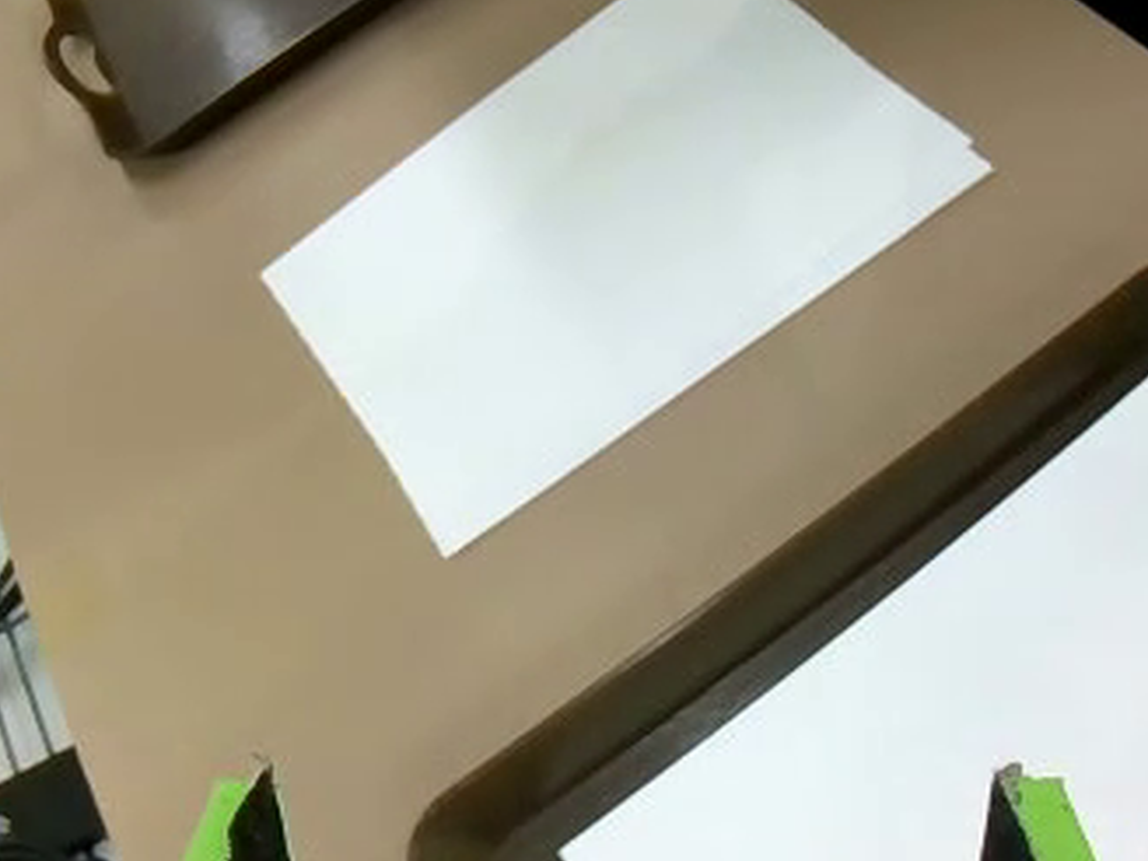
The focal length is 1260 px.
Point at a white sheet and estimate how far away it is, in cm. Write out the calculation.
Position in the image: (701, 162)
Edge pixels: (353, 407), (852, 52)
Apparent size = √((852 - 353)² + (407 - 52)²) = 612 px
Real size ≈ 29.6 cm
Depth = focal length × real size / apparent size = 1260 × 29.6 / 612 = 60.9 cm
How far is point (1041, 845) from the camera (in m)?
0.115
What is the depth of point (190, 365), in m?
0.623
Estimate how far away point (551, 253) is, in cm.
58.7
